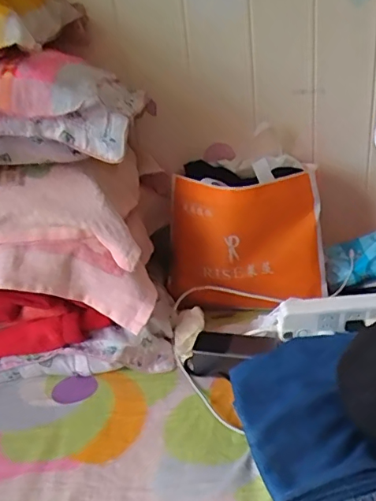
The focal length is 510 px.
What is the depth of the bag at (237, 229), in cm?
87.8
